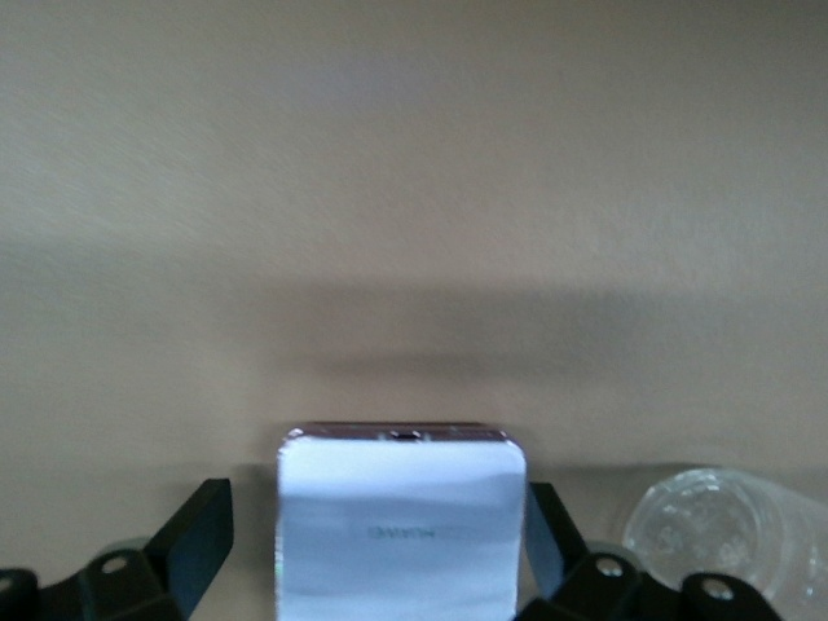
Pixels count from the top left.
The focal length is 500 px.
> In the camera on the hand, the phone near [401, 525] is how much up or down from the gripper center line?
Down by 0.1 in
